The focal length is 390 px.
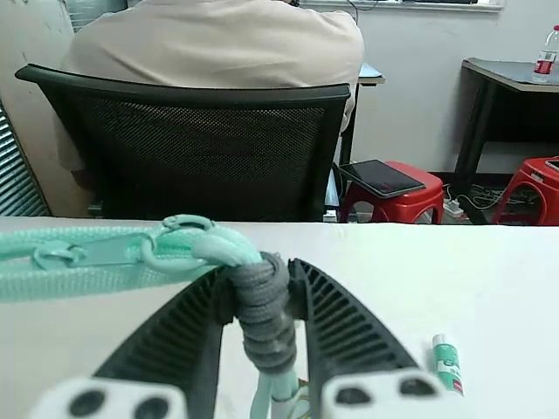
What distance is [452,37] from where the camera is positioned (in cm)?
200.5

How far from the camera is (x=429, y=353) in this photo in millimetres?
349

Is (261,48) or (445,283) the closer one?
(445,283)

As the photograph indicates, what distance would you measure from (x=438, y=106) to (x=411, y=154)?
0.291 metres

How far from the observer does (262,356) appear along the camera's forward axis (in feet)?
0.425

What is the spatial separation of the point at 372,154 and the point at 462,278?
1919 millimetres

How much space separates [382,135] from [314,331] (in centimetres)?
225.5

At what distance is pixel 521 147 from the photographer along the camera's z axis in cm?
210.4

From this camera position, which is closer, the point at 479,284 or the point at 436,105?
the point at 479,284

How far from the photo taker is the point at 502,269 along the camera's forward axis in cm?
46.0

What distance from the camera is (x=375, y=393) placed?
76 mm

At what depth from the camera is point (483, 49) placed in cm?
203.1

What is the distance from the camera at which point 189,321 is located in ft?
0.333

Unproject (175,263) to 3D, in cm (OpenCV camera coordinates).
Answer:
(-3.8, 1.8, 13.2)

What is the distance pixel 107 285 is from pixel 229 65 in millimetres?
539

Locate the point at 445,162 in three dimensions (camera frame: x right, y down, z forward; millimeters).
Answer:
(925, -276, 2312)

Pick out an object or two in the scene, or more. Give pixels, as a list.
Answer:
- grey zip cord (263, 305)

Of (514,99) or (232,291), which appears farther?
(514,99)
